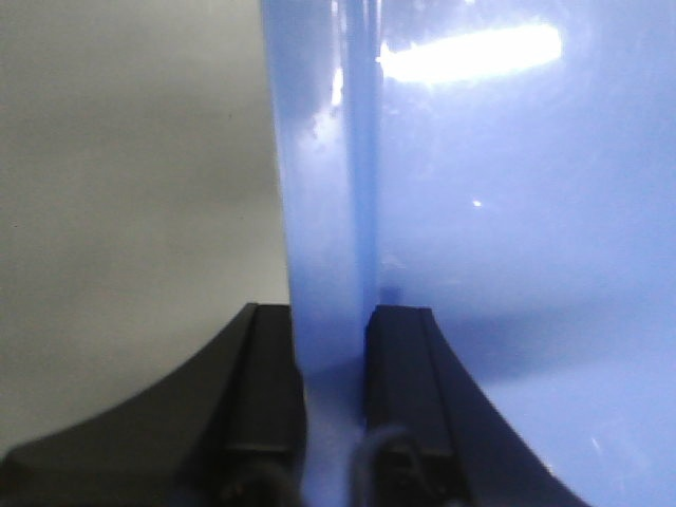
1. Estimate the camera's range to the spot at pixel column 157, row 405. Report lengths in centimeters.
about 7.4 cm
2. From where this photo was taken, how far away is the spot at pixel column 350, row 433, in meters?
about 0.102 m
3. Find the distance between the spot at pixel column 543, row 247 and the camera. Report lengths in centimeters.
about 12.8 cm
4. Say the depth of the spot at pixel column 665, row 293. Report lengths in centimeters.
about 13.3 cm
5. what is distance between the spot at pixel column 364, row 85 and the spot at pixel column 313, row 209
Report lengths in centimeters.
about 3.8 cm
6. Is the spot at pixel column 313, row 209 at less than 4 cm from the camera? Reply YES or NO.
NO
